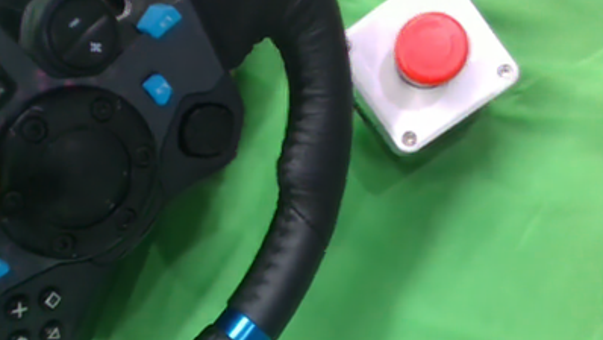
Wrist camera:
point (538, 270) depth: 0.42 m.
distance camera to point (147, 263): 0.42 m.
farther from viewpoint point (188, 193) vs point (311, 100): Point (188, 193).
